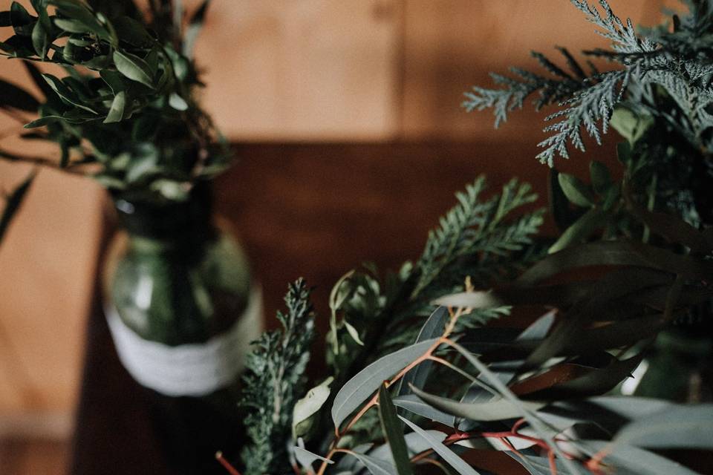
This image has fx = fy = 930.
Next: the evergreen sprig near <478, 231> or the dark green leaf near <373, 379>, which is closer to the camera? Answer in a sentence. -> Between the evergreen sprig near <478, 231> and the dark green leaf near <373, 379>, the one that comes first in depth is the dark green leaf.
How far back from the lens is the white label on bottle? Answer in a sentence. -> As far as I can tell, the white label on bottle is 688 millimeters from the camera.
What is the distance between the camera and the bottle neck? Answer in a sentence. -> The bottle neck sits 646 millimeters from the camera.
Size comparison between the white label on bottle and the dark green leaf near <373, 379>, please. Which is bigger? Answer in a sentence. -> The larger object between the white label on bottle and the dark green leaf near <373, 379> turns out to be the white label on bottle.
